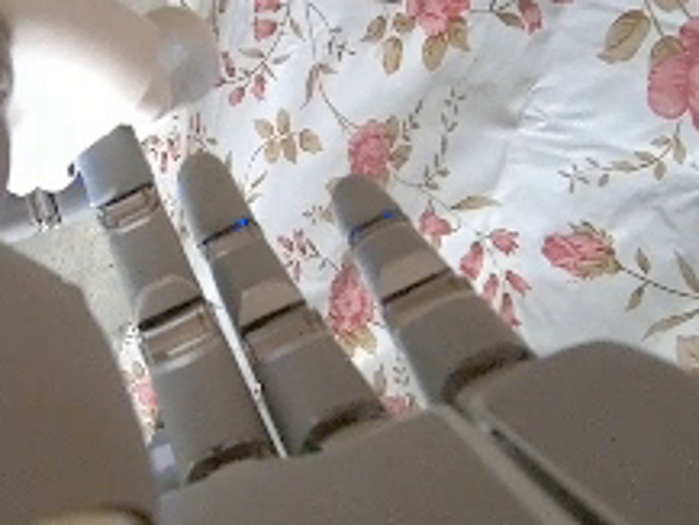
Of the spot at (320, 130) and the spot at (607, 124), which lies nearer to the camera?
=> The spot at (607, 124) is closest.
Depth of the spot at (649, 256) from the viewer? Give it in millimetres.
=> I'd estimate 507 mm.
What depth does the camera see the spot at (636, 301) at? Give it in millimetres.
=> Somewhere near 513 mm.
what is distance of the spot at (690, 281) to the camera
Give it in millimetres.
=> The spot at (690, 281) sits about 493 mm away.
Work out how far the spot at (149, 310) is from the spot at (649, 256). Give it in millimetres.
=> Close to 429 mm.
Is the spot at (471, 53) more in the foreground than the spot at (149, 310)?
=> No
how far away is the spot at (320, 130) from the spot at (690, 281)
Give it in millimetres.
=> I'd say 293 mm.
